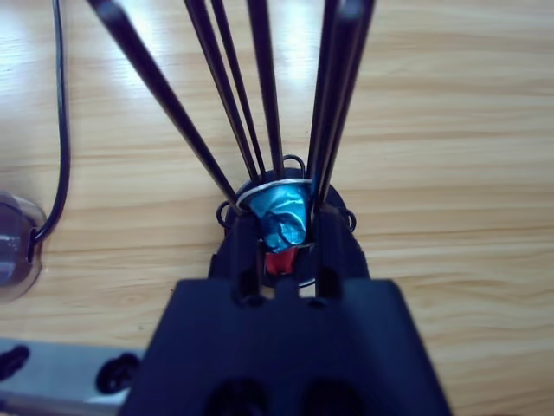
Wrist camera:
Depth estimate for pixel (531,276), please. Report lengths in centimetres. 23.6
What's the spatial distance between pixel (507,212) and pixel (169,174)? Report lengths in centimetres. 33.3
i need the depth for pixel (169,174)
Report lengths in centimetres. 24.7
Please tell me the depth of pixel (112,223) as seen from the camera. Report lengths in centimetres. 23.5
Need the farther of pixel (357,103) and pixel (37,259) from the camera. pixel (357,103)
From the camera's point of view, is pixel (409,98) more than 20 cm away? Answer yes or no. Yes
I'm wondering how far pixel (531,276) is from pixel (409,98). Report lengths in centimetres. 21.2
